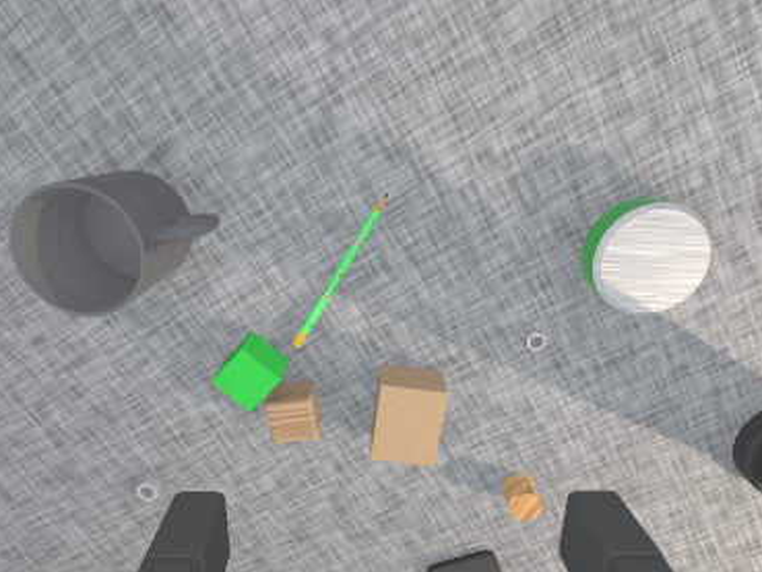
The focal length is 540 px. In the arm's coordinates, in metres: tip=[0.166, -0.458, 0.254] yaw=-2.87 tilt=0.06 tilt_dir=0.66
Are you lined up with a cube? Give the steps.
Cube: pixel (294, 411)
Spot straight below the gripper: (383, 230)
Offset right in the image ~ -0.070 m
Offset up in the image ~ -0.144 m
Image right, in the arm's axes = (cos(yaw), sin(yaw)) = (cos(-2.87), sin(-2.87)) = (-0.963, -0.268)
Image up, in the arm's axes = (-sin(yaw), cos(yaw)) = (0.268, -0.963)
Move = offset right * image right + offset up * image up = -0.070 * (-0.963, -0.268) + (-0.144) * (0.268, -0.963) = (0.029, 0.157) m
Goal = tip + move = (0.166, -0.458) + (0.029, 0.157) = (0.195, -0.301) m
Length of the move = sqrt(0.029**2 + 0.157**2) = 0.160 m
Lined up (within 0.02 m)? 0.160 >= 0.02, so no
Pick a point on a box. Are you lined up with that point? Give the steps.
Box: pixel (407, 416)
Spot straight below the gripper: (383, 230)
Offset right in the image ~ 0.023 m
Offset up in the image ~ -0.144 m
Image right, in the arm's axes = (cos(yaw), sin(yaw)) = (cos(-2.87), sin(-2.87)) = (-0.963, -0.268)
Image up, in the arm's axes = (-sin(yaw), cos(yaw)) = (0.268, -0.963)
Move = offset right * image right + offset up * image up = 0.023 * (-0.963, -0.268) + (-0.144) * (0.268, -0.963) = (-0.061, 0.133) m
Goal = tip + move = (0.166, -0.458) + (-0.061, 0.133) = (0.105, -0.325) m
Length of the move = sqrt((-0.061)**2 + 0.133**2) = 0.146 m
Lined up (within 0.02 m)? 0.146 >= 0.02, so no
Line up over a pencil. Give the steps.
Pencil: pixel (339, 273)
Spot straight below the gripper: (383, 230)
Offset right in the image ~ -0.034 m
Offset up in the image ~ -0.034 m
Image right, in the arm's axes = (cos(yaw), sin(yaw)) = (cos(-2.87), sin(-2.87)) = (-0.963, -0.268)
Image up, in the arm's axes = (-sin(yaw), cos(yaw)) = (0.268, -0.963)
Move = offset right * image right + offset up * image up = -0.034 * (-0.963, -0.268) + (-0.034) * (0.268, -0.963) = (0.024, 0.042) m
Goal = tip + move = (0.166, -0.458) + (0.024, 0.042) = (0.190, -0.416) m
Length of the move = sqrt(0.024**2 + 0.042**2) = 0.048 m
Lined up to begin with (within 0.02 m)? 0.048 >= 0.02, so no
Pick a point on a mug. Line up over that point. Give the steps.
Mug: pixel (96, 240)
Spot straight below the gripper: (383, 230)
Offset right in the image ~ -0.232 m
Offset up in the image ~ -0.010 m
Image right, in the arm's axes = (cos(yaw), sin(yaw)) = (cos(-2.87), sin(-2.87)) = (-0.963, -0.268)
Image up, in the arm's axes = (-sin(yaw), cos(yaw)) = (0.268, -0.963)
Move = offset right * image right + offset up * image up = -0.232 * (-0.963, -0.268) + (-0.010) * (0.268, -0.963) = (0.221, 0.072) m
Goal = tip + move = (0.166, -0.458) + (0.221, 0.072) = (0.387, -0.386) m
Length of the move = sqrt(0.221**2 + 0.072**2) = 0.232 m
Lined up to begin with (within 0.02 m)? 0.232 >= 0.02, so no
